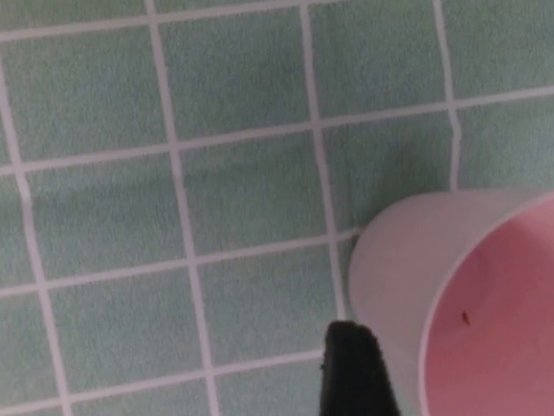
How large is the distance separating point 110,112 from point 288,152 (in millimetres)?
59

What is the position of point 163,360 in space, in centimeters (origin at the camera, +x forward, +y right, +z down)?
(20.8, -3.7, 5.1)

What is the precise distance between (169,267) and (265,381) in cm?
5.1

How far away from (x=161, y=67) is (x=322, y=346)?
10.7 centimetres

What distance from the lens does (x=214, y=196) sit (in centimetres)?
20.8

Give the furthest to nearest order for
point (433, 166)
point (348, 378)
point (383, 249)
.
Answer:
1. point (433, 166)
2. point (383, 249)
3. point (348, 378)

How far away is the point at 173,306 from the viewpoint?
0.681ft

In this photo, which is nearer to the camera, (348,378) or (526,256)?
(348,378)

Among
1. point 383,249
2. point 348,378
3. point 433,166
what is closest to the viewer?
point 348,378

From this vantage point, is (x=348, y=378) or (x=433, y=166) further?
(x=433, y=166)

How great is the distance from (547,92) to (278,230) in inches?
4.07

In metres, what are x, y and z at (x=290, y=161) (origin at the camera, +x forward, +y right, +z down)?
(0.212, 0.005, -0.015)

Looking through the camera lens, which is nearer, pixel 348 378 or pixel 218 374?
pixel 348 378

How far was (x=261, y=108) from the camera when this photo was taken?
0.689 feet

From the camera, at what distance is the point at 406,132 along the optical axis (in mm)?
218

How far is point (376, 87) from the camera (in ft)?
0.709

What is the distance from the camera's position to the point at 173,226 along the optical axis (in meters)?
0.207

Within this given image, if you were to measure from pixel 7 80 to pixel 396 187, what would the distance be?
13.0 centimetres

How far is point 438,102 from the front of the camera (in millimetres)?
220

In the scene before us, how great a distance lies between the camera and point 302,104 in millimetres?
212

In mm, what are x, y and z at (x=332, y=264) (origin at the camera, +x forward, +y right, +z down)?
(215, 19, 19)

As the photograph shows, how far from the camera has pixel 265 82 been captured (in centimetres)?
21.0
